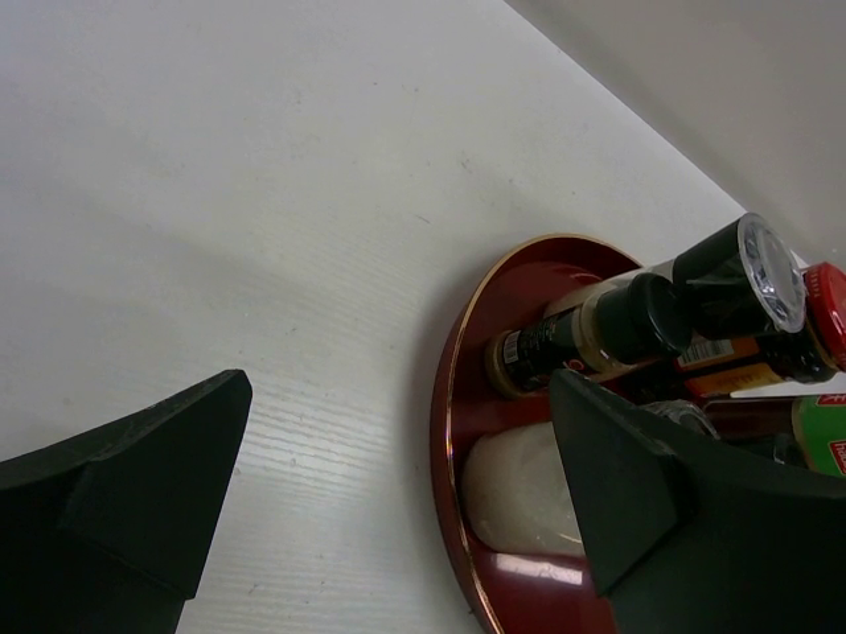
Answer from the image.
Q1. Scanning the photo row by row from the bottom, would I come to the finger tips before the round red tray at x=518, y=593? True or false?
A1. False.

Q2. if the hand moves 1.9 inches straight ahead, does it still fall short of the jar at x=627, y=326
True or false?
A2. true

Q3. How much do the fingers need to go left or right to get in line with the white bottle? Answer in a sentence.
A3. For the fingers to line up with the white bottle, the hand should shift 2.1 inches to the right.

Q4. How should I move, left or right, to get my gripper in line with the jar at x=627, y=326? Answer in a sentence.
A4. To grasp the jar at x=627, y=326, the jaws have to slide right.

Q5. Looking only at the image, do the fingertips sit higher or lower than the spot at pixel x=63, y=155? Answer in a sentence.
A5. The fingertips are lower in the image.

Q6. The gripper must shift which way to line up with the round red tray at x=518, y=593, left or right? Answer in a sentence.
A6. In the photo, the round red tray is found to the right of the gripper.

